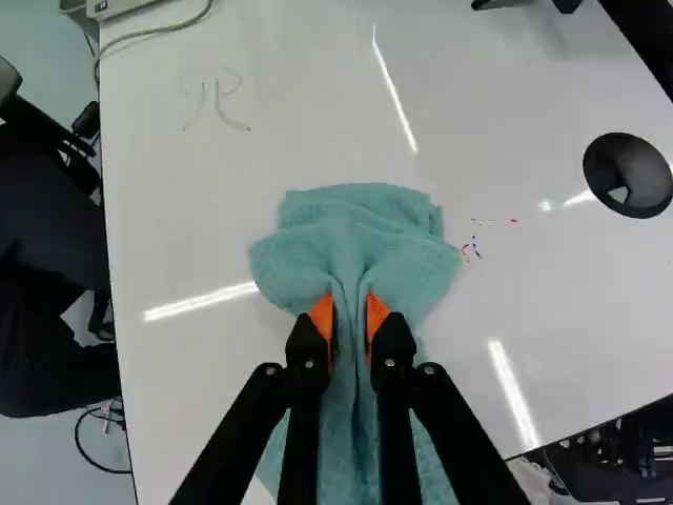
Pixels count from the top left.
the soft blue-green cloth towel at pixel (347, 220) z-depth (cm):
22.6
range to the round black grommet at pixel (628, 176) (cm):
23.0
camera depth of pixel (392, 276) (cm):
20.9
pixel (470, 302) distance from lens (cm):
21.5
the white rectangular table at pixel (189, 241) depth (cm):
24.0
camera-nearest of pixel (578, 125) and pixel (200, 14):
pixel (578, 125)
